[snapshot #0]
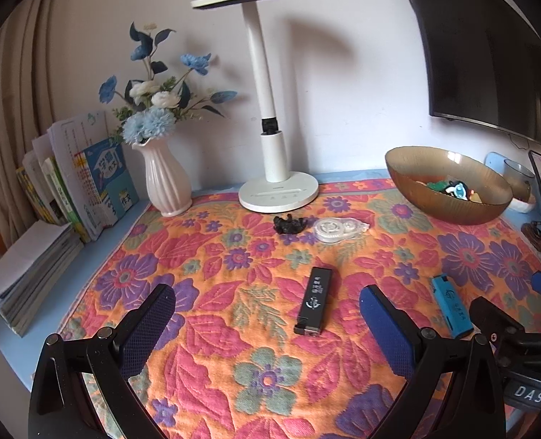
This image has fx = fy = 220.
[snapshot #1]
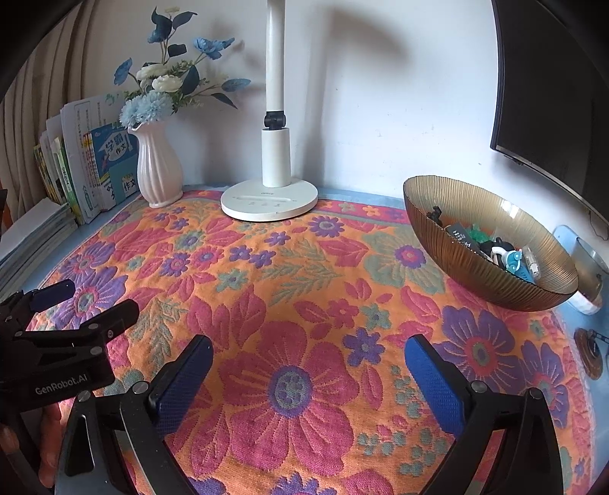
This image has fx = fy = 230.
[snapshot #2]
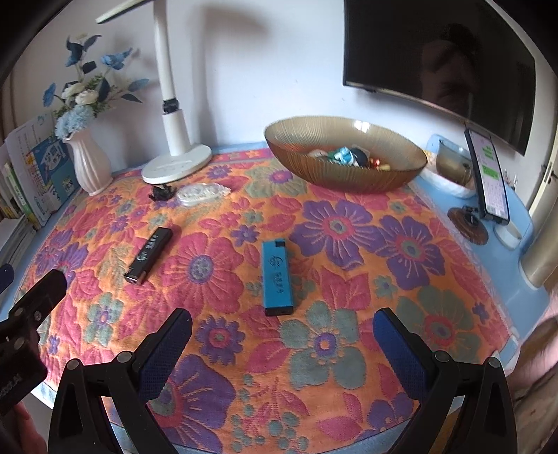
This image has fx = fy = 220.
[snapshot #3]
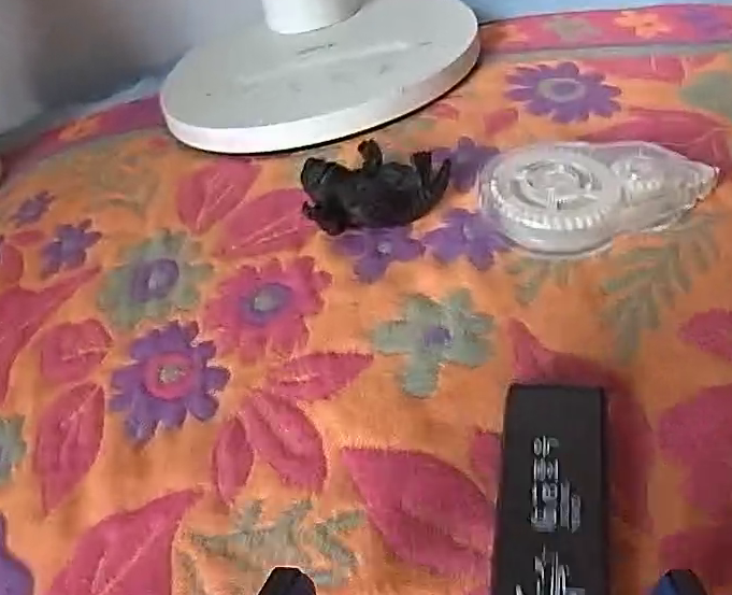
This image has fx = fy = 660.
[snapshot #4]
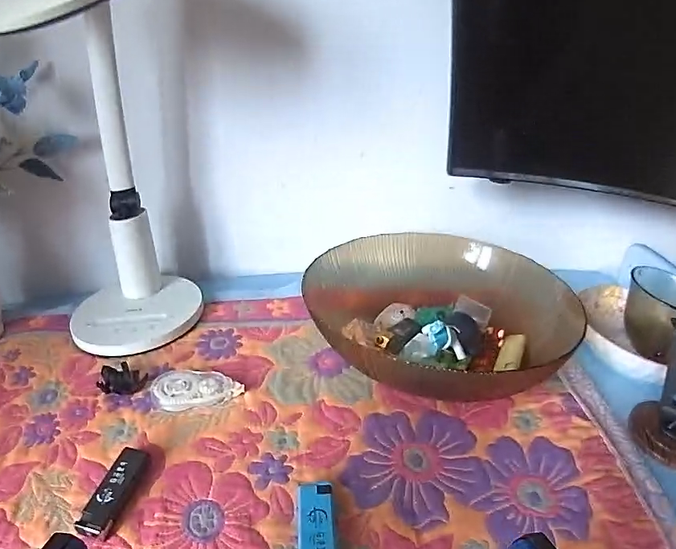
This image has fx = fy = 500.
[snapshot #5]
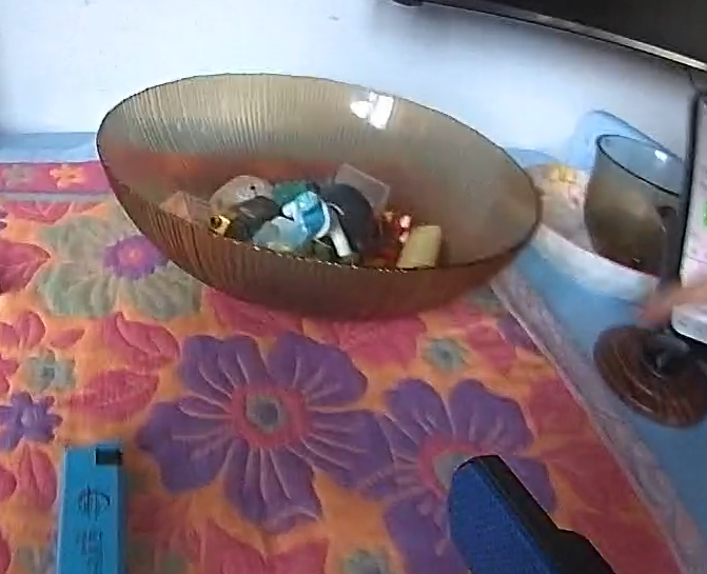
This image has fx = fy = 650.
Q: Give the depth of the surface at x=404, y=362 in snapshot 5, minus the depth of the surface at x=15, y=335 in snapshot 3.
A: 12.0cm
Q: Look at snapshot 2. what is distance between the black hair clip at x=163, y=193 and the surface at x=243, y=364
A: 28.3cm
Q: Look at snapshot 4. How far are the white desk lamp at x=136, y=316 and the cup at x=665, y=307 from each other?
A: 57.6cm
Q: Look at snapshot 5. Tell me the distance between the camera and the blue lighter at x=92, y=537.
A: 20.5cm
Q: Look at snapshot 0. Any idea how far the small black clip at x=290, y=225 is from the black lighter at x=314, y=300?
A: 13.6cm
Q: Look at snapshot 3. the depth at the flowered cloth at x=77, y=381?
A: 20.0cm
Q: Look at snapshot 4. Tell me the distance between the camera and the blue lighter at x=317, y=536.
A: 27.4cm
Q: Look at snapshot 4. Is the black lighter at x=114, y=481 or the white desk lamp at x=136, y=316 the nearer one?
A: the black lighter
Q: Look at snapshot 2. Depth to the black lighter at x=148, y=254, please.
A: 21.1cm
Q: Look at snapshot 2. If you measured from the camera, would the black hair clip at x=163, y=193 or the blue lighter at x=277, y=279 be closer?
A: the blue lighter
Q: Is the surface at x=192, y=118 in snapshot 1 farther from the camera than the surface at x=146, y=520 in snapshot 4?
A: yes
